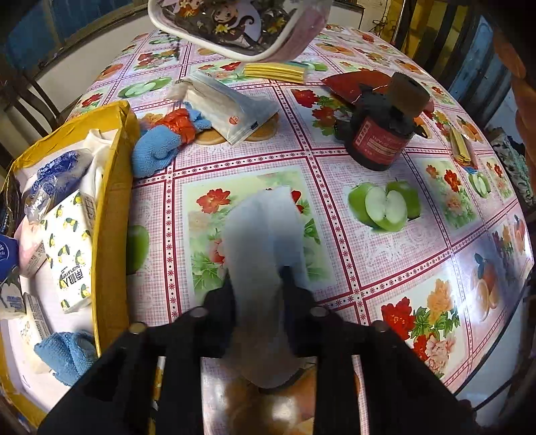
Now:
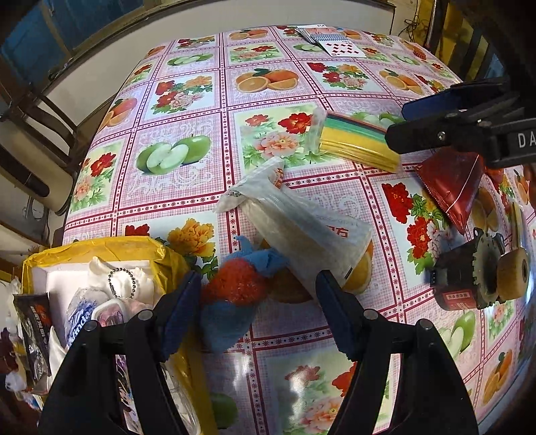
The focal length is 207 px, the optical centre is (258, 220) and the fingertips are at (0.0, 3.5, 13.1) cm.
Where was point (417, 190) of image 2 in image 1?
[325, 94]
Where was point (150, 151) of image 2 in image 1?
[128, 88]
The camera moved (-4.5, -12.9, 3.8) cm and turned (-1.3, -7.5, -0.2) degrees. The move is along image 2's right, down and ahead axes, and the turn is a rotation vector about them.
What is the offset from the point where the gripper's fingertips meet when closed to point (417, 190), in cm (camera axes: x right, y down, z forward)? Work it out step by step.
Same point in image 1: (325, 94)
Lens distortion: too large to triangulate
Depth ≈ 15.5 cm
Right of the camera ≈ 15.3 cm
Down from the camera ≈ -2.9 cm
Offset = (right, down, depth) - fingertips = (15.3, -2.9, 15.5) - (0.0, 3.5, 13.1) = (15.3, -6.4, 2.4) cm
Would closing now pinch that exact spot? no
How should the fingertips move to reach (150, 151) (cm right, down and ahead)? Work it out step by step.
Same point in image 1: (128, 88)
Lens distortion: too large to triangulate
Depth ≈ 19.8 cm
Right of the camera ≈ -12.0 cm
Down from the camera ≈ -7.7 cm
Offset = (right, down, depth) - fingertips = (-12.0, -7.7, 19.8) - (0.0, 3.5, 13.1) = (-12.0, -11.2, 6.7) cm
Would closing now pinch that exact spot? no
